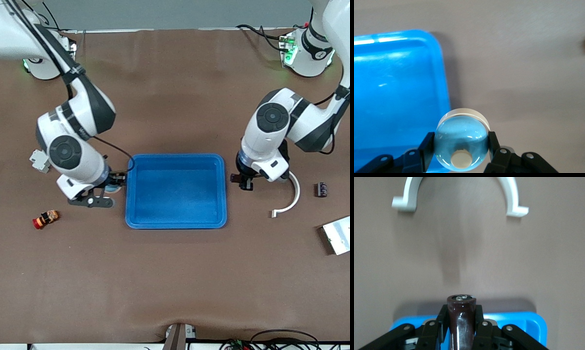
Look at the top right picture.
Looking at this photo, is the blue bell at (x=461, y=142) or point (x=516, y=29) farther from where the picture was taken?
point (x=516, y=29)

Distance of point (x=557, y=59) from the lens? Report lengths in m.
approx. 0.237 m

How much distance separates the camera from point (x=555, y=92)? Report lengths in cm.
approx. 25.2 cm

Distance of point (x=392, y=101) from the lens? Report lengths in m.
approx. 0.261 m

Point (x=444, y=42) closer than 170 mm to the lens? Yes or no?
no

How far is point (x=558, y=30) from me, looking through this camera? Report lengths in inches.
approx. 8.8 in

